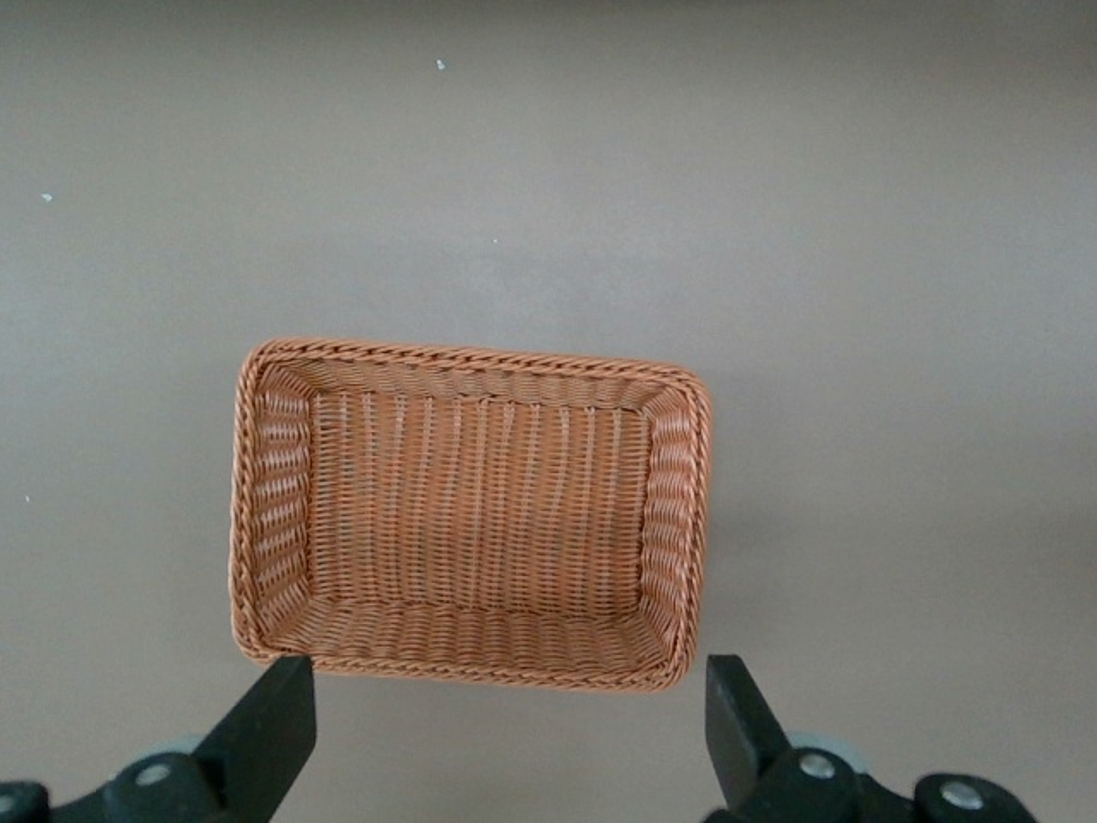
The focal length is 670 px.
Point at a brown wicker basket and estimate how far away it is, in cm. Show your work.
Location: (472, 357)
Opposite edges: (232, 498), (704, 530)
Span in pixels = sqrt((704 - 232)^2 + (530 - 498)^2) = 473 px
Actual span ≈ 34.3 cm
Depth = focal length * actual span / span in pixels = 670 * 34.3 / 473 = 48.6 cm
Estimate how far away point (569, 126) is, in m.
0.53
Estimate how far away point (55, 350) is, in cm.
53.6
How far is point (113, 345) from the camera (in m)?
0.54
